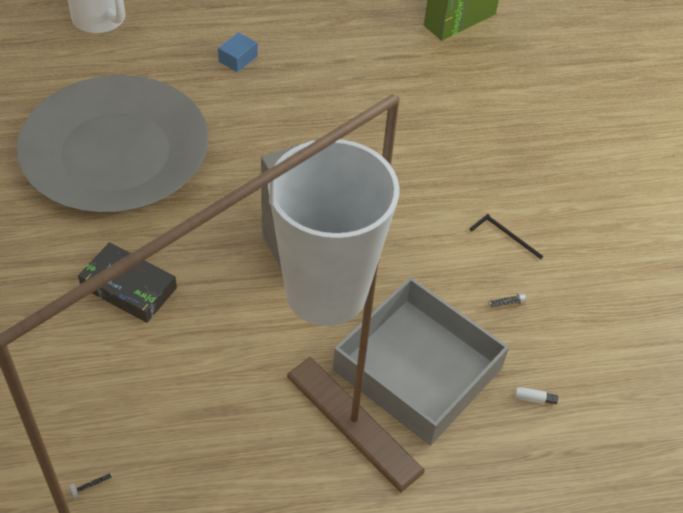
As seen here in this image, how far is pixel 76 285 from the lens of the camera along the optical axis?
1063 mm

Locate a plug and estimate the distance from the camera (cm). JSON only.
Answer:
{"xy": [535, 396], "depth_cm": 99.7}

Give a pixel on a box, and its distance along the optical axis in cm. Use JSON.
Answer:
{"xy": [132, 285], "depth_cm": 103.9}

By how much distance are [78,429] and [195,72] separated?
497mm

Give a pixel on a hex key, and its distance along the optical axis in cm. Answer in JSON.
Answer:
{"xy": [507, 232], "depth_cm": 113.1}

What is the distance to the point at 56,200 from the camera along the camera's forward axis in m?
1.103

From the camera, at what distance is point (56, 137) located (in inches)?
46.39

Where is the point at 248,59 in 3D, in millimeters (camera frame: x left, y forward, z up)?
(116, 1273, 243)

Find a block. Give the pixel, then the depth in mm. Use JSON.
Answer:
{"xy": [237, 52], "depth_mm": 1257}

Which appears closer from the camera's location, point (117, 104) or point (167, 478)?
point (167, 478)

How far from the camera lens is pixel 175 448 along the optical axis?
0.957m

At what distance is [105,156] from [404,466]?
1.641 ft

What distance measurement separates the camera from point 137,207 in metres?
1.103

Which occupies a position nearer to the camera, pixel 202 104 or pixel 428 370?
pixel 428 370

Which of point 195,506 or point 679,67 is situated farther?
point 679,67

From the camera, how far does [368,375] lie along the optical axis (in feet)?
3.190

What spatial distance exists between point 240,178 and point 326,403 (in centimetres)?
31.0

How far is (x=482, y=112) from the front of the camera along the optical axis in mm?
1250

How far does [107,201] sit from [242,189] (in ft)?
1.848

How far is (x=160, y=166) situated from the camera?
3.819 feet

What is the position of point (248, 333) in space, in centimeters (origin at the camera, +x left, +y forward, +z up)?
(9.3, 103.8, -7.7)
